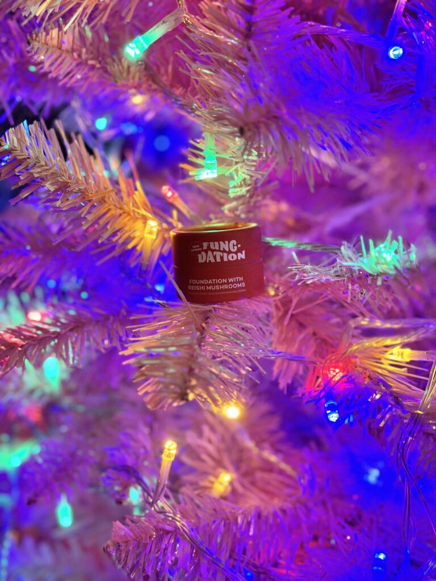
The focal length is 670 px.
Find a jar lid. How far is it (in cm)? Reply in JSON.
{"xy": [218, 261], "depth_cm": 31.2}
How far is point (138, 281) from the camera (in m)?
0.37
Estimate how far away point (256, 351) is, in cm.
30.3
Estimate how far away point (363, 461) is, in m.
0.41
